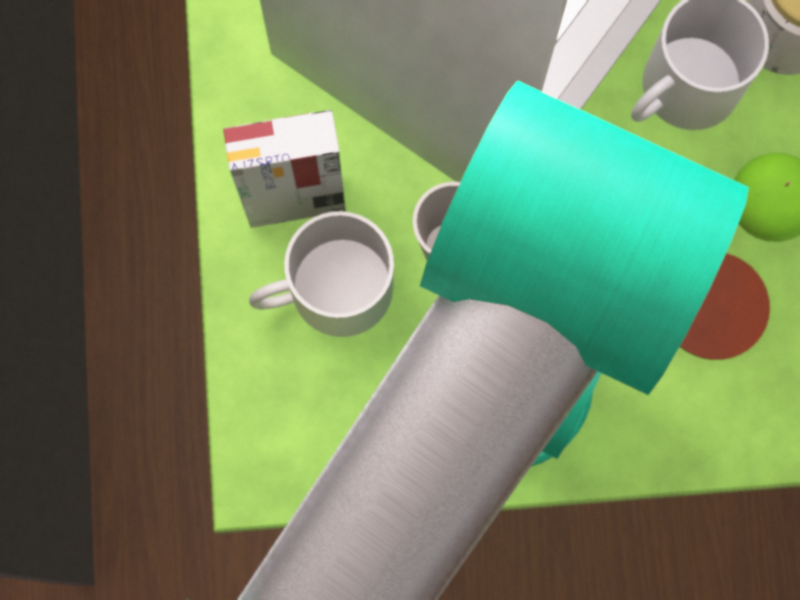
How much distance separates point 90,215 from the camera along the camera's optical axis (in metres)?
2.033

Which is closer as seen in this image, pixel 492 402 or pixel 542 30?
pixel 492 402

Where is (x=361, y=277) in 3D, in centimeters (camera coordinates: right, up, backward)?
(-3.4, 2.0, -131.7)

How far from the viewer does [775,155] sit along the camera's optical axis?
4.219 feet

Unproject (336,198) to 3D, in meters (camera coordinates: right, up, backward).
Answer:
(-0.055, 0.088, -1.288)

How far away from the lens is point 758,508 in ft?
6.405

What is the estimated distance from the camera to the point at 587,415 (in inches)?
49.80

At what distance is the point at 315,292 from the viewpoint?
1314 millimetres

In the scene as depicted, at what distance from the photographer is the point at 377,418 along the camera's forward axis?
2.335 ft

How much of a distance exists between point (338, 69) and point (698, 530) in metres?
0.950

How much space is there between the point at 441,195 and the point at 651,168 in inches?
23.80

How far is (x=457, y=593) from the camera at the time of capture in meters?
1.926

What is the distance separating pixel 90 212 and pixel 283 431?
843 mm

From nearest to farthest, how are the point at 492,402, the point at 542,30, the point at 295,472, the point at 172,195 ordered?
the point at 492,402
the point at 542,30
the point at 295,472
the point at 172,195

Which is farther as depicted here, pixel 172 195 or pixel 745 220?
pixel 172 195

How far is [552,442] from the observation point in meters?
1.142

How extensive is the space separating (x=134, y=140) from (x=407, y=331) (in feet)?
2.858
